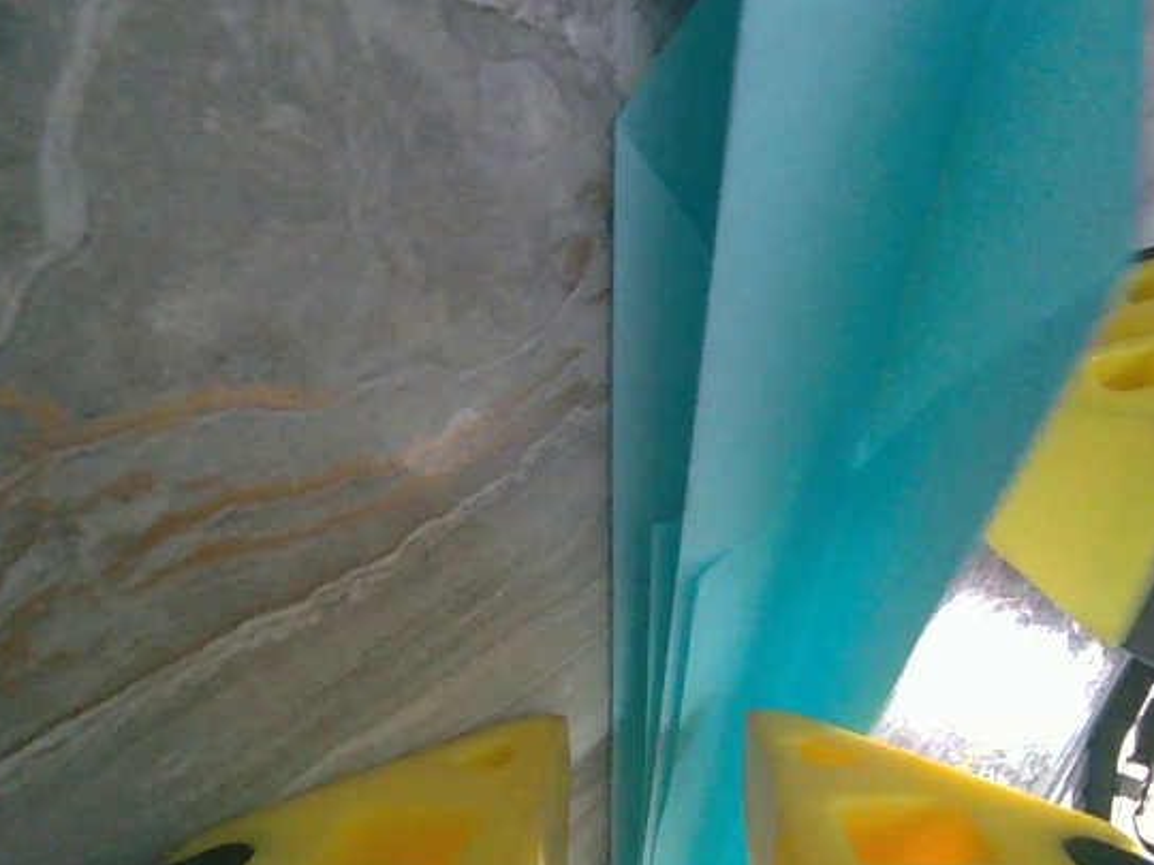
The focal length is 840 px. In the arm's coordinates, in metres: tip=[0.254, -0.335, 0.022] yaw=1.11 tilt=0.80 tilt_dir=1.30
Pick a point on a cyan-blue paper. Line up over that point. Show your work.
Cyan-blue paper: pixel (875, 148)
Spot straight below the gripper: (598, 723)
Error right in the image ≈ 0.039 m
Error up in the image ≈ 0.065 m
Image right, in the arm's axes = (cos(yaw), sin(yaw)) = (cos(1.11), sin(1.11)) = (0.445, 0.896)
Image up, in the arm's axes = (-sin(yaw), cos(yaw)) = (-0.896, 0.445)
Move = error right × image right + error up × image up = 0.039 × (0.445, 0.896) + 0.065 × (-0.896, 0.445) = (-0.041, 0.064) m
Target = tip + move = (0.254, -0.335) + (-0.041, 0.064) = (0.213, -0.271) m
Distance to move = √((-0.041)² + 0.064²) = 0.076 m
Lined up before the move (within 0.02 m)? 0.076 ≥ 0.02, so no
